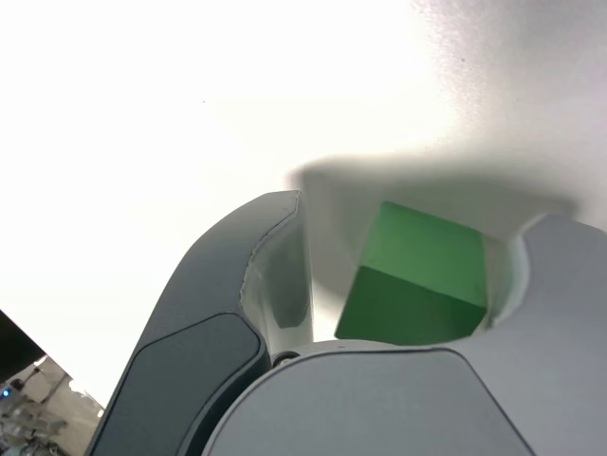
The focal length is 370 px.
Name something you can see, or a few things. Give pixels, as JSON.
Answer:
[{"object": "green cube", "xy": [417, 281]}]

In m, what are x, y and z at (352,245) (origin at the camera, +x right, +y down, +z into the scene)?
(0.022, 0.007, 0.161)

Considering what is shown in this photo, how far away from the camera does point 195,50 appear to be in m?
0.133

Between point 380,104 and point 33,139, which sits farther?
point 33,139

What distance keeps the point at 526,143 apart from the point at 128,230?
19.3 cm

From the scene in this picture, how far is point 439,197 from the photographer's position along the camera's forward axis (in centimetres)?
13.4

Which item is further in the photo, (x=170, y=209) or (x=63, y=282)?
(x=63, y=282)

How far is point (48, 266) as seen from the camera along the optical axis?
0.864 feet

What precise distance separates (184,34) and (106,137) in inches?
2.73

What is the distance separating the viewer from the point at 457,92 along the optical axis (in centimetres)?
11.3

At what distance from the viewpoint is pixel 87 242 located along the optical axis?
0.749 feet

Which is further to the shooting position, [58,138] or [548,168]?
[58,138]

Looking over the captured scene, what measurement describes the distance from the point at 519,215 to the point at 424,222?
0.105 feet

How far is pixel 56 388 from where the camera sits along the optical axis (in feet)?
8.256

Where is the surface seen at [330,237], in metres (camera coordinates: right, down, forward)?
(0.013, 0.004, 0.162)

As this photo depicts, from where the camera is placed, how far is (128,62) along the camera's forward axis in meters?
0.145

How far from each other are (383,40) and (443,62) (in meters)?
0.019

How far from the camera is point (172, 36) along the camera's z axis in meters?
0.133
